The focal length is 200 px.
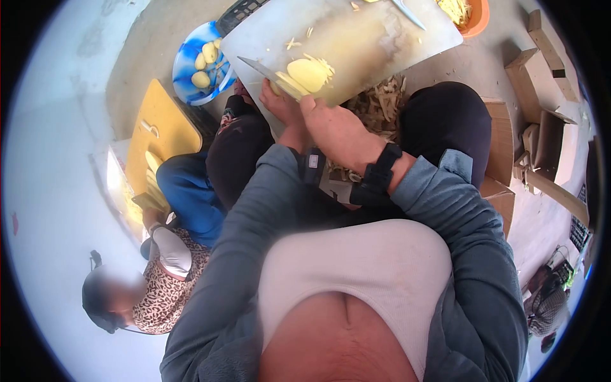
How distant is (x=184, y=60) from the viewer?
24.99 inches

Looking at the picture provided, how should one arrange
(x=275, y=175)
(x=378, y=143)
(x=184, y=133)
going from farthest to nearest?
(x=184, y=133) > (x=275, y=175) > (x=378, y=143)

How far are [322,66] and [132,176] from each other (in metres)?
1.004

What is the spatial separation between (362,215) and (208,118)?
2.647 ft

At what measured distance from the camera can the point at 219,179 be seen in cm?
33.4

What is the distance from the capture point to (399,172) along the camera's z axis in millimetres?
221

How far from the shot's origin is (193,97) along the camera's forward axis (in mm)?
682

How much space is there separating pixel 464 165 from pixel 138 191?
3.854ft

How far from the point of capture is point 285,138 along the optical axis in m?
0.353

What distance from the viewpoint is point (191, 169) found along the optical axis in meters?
0.525

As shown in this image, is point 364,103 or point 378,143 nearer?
point 378,143

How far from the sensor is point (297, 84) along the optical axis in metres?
0.395

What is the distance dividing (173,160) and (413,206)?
0.595m

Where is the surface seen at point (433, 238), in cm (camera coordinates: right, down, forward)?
(15.9, 6.3, 19.2)

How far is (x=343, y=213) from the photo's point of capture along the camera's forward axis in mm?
401

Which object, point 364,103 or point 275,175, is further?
point 364,103

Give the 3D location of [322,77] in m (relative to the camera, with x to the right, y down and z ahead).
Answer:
(0.044, -0.235, 0.375)

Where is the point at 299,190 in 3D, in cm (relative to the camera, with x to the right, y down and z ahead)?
(-0.5, 0.7, 32.1)

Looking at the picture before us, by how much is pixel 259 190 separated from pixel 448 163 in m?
0.280

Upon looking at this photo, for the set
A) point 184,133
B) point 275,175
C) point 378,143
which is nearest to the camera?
point 378,143

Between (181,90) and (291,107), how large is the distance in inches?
25.95

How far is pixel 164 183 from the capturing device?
439 millimetres
